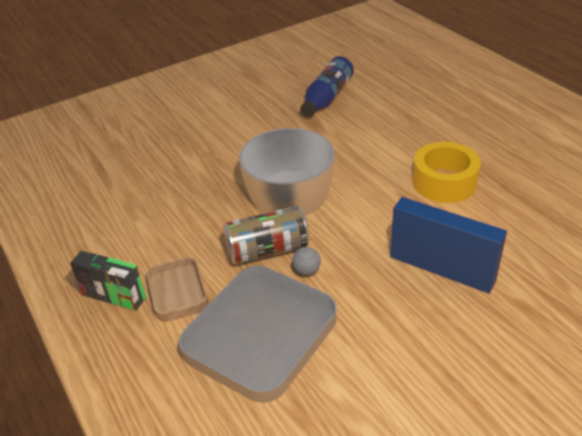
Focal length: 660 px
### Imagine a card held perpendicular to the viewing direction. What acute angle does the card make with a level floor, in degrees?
49°

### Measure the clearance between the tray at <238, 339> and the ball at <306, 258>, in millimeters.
20 millimeters

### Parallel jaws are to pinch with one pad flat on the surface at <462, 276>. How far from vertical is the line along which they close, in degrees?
90°

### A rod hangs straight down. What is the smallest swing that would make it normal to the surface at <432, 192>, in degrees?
90°

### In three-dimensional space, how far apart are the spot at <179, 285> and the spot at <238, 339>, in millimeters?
140 millimeters

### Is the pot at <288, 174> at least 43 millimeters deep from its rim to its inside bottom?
yes

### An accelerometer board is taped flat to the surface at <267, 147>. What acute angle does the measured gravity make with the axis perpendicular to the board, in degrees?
84°

